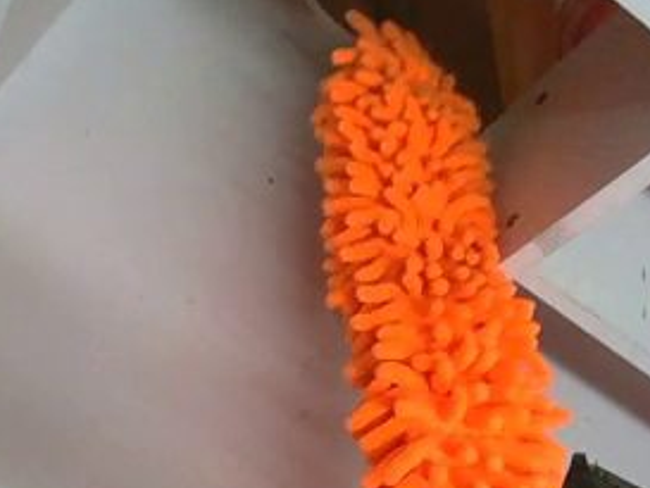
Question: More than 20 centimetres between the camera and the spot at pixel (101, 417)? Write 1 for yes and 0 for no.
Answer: 1

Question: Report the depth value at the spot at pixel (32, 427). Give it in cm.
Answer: Approximately 39.3 centimetres.

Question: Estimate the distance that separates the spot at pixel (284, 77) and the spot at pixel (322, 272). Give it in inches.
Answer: Approximately 5.4 inches.

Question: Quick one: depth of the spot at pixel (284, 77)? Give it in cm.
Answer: Approximately 59.5 centimetres.

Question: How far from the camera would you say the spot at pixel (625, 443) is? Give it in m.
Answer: Approximately 0.588 metres.

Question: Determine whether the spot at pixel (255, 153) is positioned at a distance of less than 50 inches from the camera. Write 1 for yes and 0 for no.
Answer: 1

